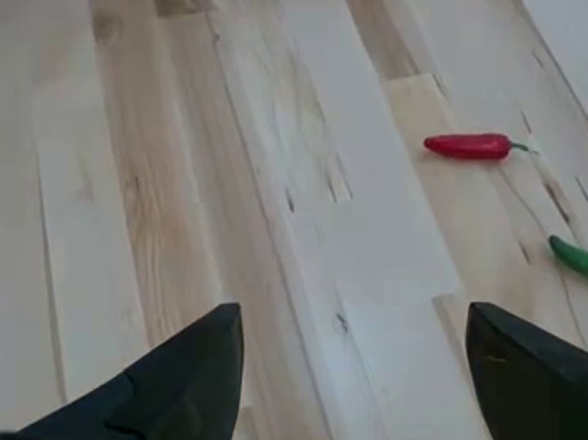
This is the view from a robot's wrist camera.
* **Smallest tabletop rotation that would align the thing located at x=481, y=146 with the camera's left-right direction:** 1 degree
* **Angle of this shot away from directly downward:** 25 degrees
